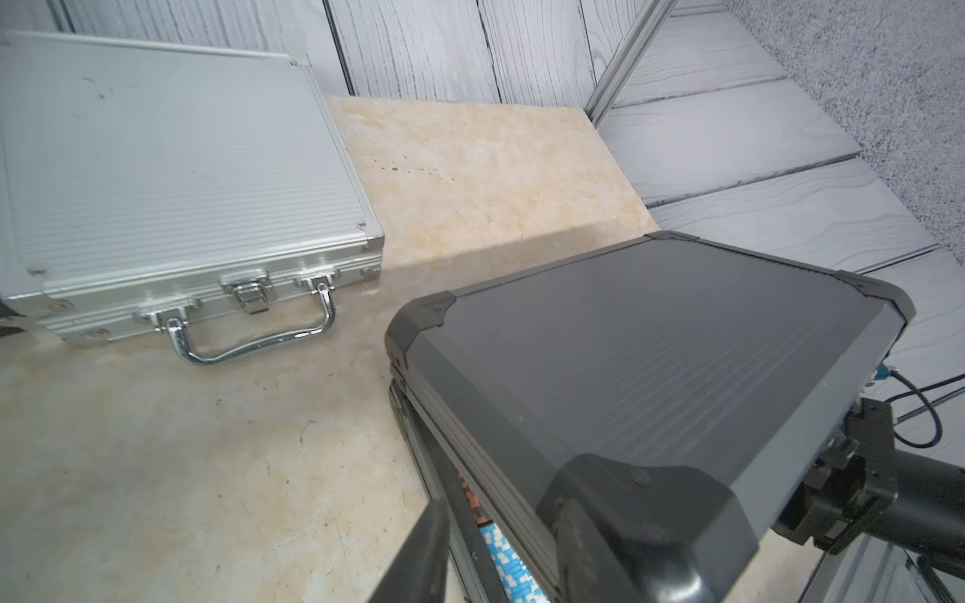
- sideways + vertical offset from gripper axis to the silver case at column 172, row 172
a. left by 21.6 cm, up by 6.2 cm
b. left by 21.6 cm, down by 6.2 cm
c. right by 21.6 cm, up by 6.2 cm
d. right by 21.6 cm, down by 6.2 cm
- a.
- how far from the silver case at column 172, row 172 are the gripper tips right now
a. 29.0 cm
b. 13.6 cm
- a.
